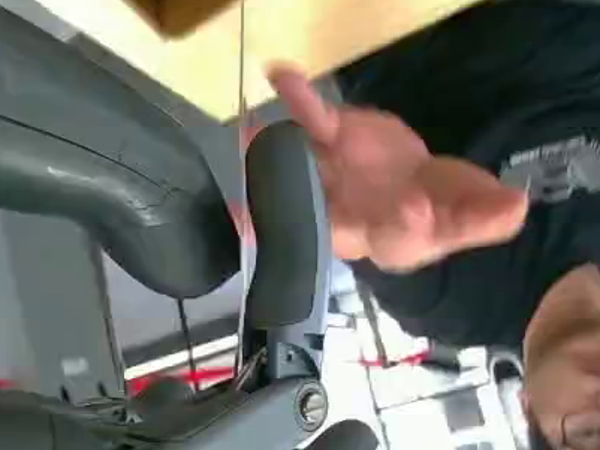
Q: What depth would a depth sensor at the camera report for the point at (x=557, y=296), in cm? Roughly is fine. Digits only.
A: 83
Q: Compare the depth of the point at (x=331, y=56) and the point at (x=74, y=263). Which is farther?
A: point at (x=74, y=263)
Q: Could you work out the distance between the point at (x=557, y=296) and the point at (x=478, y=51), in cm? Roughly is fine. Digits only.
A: 32
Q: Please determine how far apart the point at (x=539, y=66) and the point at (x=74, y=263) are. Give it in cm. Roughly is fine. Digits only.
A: 101
